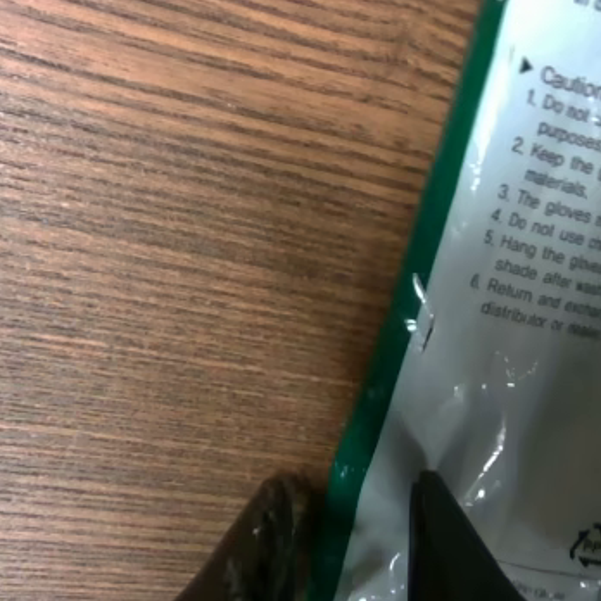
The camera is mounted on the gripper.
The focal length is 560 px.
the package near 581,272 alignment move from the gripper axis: Right: 40 mm, up: 36 mm.
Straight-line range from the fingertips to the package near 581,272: 57 mm.
